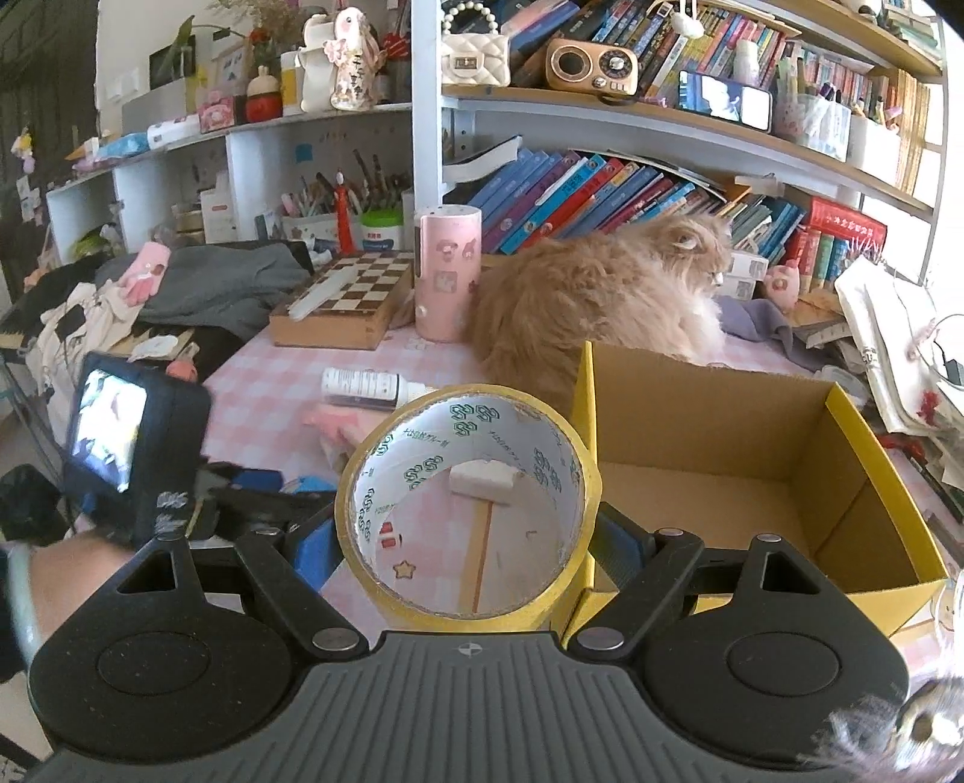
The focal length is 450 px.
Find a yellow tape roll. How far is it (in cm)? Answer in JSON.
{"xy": [373, 446], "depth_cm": 13.4}
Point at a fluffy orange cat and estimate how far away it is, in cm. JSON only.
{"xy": [603, 302], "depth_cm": 42.4}
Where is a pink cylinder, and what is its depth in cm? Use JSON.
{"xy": [448, 271], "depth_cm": 52.6}
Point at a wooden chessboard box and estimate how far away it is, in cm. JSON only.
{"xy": [343, 306], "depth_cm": 56.2}
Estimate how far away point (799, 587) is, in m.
0.062
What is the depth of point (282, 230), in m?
0.890
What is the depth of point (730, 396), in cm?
32.9
